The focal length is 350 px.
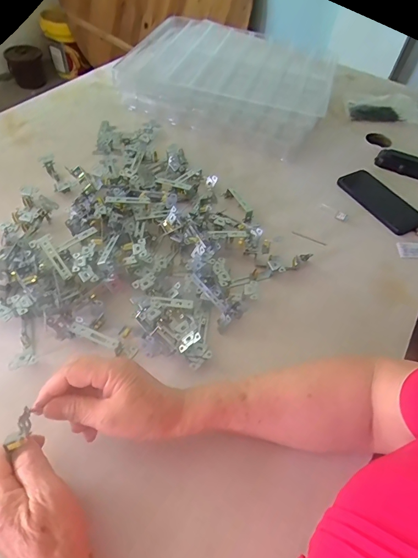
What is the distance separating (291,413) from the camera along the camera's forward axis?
0.367 metres

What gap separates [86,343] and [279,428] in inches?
10.25

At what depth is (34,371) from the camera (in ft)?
1.429

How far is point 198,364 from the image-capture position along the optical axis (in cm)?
43.8

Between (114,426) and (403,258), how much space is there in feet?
1.775

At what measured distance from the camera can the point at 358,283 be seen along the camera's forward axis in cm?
57.9

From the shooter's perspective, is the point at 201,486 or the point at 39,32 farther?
the point at 39,32

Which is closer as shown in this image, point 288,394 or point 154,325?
point 288,394

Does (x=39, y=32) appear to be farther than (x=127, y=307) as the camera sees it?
Yes

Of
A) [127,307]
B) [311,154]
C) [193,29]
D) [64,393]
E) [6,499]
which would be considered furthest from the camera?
[193,29]

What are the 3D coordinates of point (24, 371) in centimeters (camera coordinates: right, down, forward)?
(-22.4, 11.2, 43.2)

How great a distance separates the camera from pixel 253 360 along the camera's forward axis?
0.473m

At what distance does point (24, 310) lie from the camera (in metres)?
0.445

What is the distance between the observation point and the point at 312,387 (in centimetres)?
36.5

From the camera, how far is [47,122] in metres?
0.760

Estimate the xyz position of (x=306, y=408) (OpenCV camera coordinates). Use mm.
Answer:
(100, 133, 365)

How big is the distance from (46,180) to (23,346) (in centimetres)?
33.2

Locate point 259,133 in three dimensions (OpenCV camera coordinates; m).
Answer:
(0.103, -0.296, 0.726)

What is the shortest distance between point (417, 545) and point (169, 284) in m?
0.377

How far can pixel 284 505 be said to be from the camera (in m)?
0.377

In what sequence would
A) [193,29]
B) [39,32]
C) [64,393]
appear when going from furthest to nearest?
[39,32]
[193,29]
[64,393]

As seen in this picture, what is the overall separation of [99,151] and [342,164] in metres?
0.492

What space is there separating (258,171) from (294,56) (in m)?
0.322
